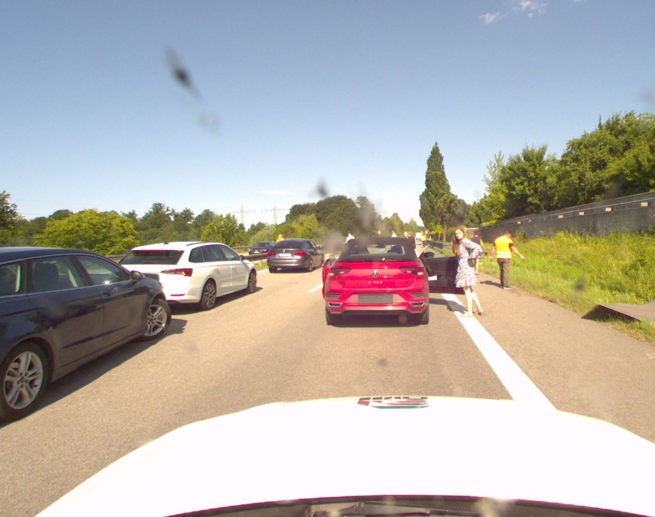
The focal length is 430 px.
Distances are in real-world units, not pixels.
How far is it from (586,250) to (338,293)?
40.4ft

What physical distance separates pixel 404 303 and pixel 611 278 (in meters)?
7.92

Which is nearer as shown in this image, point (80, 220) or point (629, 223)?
point (629, 223)

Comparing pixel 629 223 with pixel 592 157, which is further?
pixel 592 157

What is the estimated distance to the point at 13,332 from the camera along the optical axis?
4.09 meters

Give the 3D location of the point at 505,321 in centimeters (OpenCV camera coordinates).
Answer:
(319, 109, 729)

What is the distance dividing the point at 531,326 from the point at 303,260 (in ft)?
41.1

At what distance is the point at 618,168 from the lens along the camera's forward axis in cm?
1633

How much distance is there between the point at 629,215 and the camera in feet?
47.3

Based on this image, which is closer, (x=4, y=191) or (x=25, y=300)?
(x=25, y=300)

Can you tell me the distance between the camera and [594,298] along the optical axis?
26.8 feet

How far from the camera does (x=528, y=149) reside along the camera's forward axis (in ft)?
90.8

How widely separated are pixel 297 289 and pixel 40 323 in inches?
343

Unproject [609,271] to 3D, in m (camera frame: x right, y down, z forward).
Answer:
(8.43, 0.39, 11.79)

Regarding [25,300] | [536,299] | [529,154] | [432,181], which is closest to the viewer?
[25,300]

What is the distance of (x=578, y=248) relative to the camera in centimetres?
1598

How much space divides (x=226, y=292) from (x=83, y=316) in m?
5.54

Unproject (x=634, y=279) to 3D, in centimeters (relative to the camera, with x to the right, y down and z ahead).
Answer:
(805, 55, 1027)

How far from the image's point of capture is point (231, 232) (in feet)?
256

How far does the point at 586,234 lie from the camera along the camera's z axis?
16.6 m

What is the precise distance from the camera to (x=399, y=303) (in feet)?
22.4

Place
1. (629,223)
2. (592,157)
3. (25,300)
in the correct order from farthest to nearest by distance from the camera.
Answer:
(592,157)
(629,223)
(25,300)

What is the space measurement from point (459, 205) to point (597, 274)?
39.7 m
